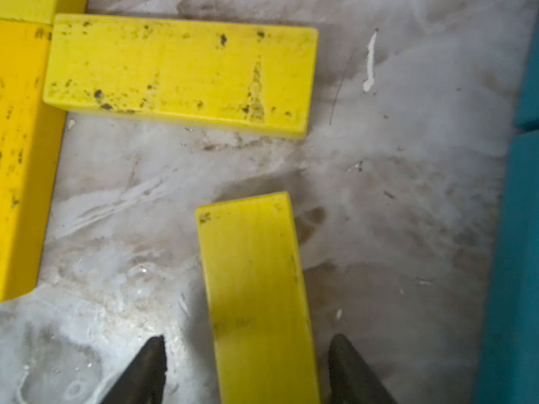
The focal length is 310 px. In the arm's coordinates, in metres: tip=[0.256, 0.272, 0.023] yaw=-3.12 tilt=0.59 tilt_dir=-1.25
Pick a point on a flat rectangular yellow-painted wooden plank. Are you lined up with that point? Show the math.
Flat rectangular yellow-painted wooden plank: pixel (257, 308)
Where the gripper would land: (249, 353)
Error right in the picture ≈ 0.004 m
Error up in the picture ≈ 0.015 m
Picture right, in the arm's axes = (cos(yaw), sin(yaw)) = (cos(-3.12), sin(-3.12)) = (-1.000, -0.022)
Picture up, in the arm's axes = (-sin(yaw), cos(yaw)) = (0.022, -1.000)
Move = error right × picture right + error up × picture up = 0.004 × (-1.000, -0.022) + 0.015 × (0.022, -1.000) = (-0.004, -0.015) m
Target = tip + move = (0.256, 0.272) + (-0.004, -0.015) = (0.252, 0.257) m
Length of the move = √((-0.004)² + (-0.015)²) = 0.016 m
Lined up (within 0.02 m)? 0.016 < 0.02, so yes
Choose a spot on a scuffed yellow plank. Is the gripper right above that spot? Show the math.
Scuffed yellow plank: pixel (181, 72)
Where the gripper would land: (249, 353)
Error right in the picture ≈ -0.020 m
Error up in the picture ≈ 0.080 m
Picture right, in the arm's axes = (cos(yaw), sin(yaw)) = (cos(-3.12), sin(-3.12)) = (-1.000, -0.022)
Picture up, in the arm's axes = (-sin(yaw), cos(yaw)) = (0.022, -1.000)
Move = error right × picture right + error up × picture up = -0.020 × (-1.000, -0.022) + 0.080 × (0.022, -1.000) = (0.022, -0.080) m
Target = tip + move = (0.256, 0.272) + (0.022, -0.080) = (0.278, 0.192) m
Length of the move = √(0.022² + (-0.080)²) = 0.083 m
Lined up (within 0.02 m)? 0.083 ≥ 0.02, so no
